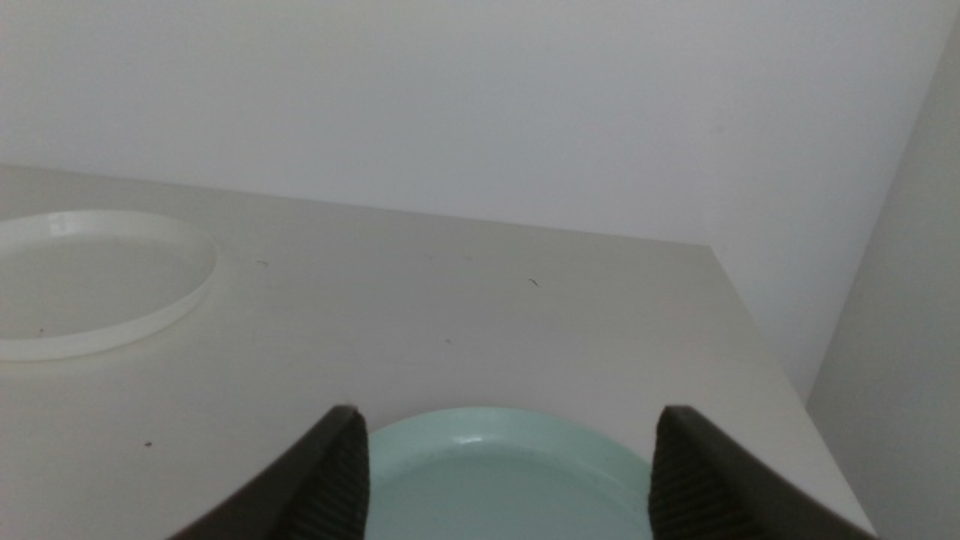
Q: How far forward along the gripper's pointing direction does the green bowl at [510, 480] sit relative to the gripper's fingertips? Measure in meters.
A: Roughly 0.182 meters ahead of the tips.
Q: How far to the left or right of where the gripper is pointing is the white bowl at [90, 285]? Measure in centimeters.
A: Should be 27.6 centimeters left.
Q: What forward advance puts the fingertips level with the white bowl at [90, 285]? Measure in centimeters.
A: Roughly 33.5 centimeters.
